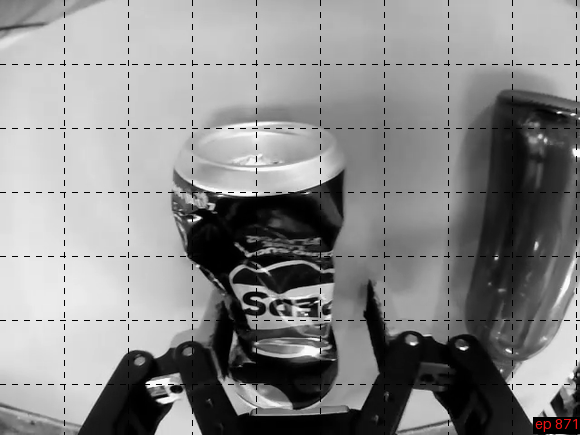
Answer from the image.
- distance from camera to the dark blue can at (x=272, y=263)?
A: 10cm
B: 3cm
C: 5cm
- A
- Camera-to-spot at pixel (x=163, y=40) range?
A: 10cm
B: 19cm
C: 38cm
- A
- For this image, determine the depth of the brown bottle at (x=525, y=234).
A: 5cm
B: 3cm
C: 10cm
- C
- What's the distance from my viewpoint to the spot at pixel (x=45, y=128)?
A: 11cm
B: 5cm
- A
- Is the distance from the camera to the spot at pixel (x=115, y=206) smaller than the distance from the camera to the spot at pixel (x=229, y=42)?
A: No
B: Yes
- A
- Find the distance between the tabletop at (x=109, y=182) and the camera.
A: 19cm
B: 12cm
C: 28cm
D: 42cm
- B
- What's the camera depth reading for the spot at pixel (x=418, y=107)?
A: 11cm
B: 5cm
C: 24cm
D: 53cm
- A
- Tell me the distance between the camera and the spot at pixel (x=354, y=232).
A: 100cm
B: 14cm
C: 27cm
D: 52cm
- B
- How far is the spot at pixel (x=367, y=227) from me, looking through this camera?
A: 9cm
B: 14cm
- B
